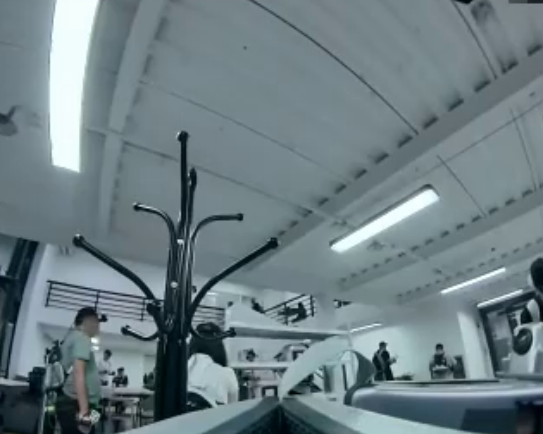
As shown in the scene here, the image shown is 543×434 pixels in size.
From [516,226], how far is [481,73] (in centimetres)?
258.4

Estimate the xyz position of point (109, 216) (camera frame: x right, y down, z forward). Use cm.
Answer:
(-154.2, -5.5, 228.9)

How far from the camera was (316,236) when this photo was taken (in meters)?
2.901

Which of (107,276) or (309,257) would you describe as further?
(107,276)

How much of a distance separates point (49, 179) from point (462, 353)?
5936mm

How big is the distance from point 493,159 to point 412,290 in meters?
2.792

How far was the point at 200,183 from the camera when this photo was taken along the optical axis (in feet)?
7.474

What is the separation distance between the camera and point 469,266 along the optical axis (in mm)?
3735

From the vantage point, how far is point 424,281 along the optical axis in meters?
3.909

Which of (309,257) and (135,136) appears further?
(309,257)

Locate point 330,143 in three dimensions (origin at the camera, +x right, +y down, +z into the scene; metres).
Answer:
(0.443, -0.569, 1.987)

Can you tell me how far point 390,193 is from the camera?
7.908 ft

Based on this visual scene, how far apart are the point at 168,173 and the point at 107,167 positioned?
49.2 cm

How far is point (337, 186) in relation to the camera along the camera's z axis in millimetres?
2389

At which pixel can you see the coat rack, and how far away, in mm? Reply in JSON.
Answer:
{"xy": [176, 283], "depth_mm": 456}

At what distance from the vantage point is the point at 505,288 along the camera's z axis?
133.74 inches

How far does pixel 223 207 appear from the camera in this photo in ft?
8.435

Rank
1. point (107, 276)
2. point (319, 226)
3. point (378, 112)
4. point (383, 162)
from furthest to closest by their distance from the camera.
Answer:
point (107, 276)
point (319, 226)
point (383, 162)
point (378, 112)
